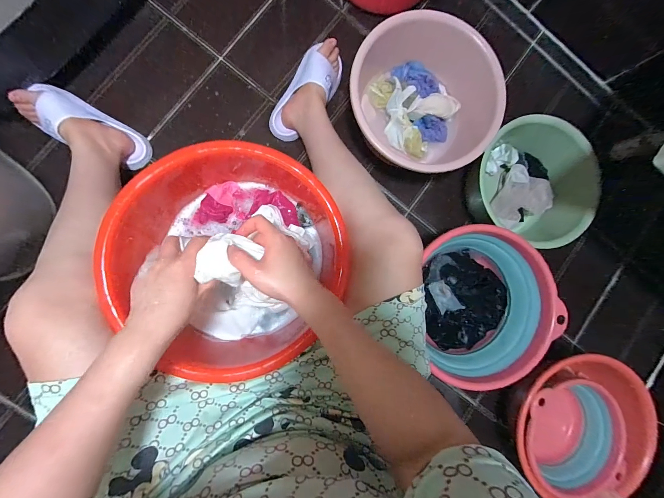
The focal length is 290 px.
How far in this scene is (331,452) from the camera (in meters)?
0.372

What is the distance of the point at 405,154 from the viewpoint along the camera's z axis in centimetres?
73.9

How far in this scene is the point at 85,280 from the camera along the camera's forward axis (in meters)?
0.407

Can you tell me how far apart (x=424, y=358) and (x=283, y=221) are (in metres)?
0.340

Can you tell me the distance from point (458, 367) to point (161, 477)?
25.45 inches

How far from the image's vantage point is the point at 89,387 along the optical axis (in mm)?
275

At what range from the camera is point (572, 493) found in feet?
2.442

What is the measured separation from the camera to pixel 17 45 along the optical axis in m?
0.525

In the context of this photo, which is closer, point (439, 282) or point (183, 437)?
point (183, 437)

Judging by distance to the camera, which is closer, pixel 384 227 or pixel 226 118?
pixel 384 227

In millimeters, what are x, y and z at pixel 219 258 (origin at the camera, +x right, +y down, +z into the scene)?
(-135, 11, 347)

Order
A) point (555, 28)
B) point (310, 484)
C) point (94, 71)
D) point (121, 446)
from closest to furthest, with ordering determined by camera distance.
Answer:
point (310, 484) < point (121, 446) < point (94, 71) < point (555, 28)

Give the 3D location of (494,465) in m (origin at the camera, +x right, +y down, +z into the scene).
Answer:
(0.140, 0.187, 0.250)

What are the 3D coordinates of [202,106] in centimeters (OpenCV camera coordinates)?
(-31.5, -34.8, 71.0)

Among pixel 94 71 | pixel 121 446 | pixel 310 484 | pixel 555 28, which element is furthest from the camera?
pixel 555 28

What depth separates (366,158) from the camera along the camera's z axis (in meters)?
0.756

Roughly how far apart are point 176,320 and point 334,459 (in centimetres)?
26.0

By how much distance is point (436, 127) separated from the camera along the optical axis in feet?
2.428

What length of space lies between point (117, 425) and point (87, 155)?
1.798 ft

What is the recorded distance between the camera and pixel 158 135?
695 mm

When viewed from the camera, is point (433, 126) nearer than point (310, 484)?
No

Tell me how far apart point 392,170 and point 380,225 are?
420 millimetres

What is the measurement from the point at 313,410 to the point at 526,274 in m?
0.582
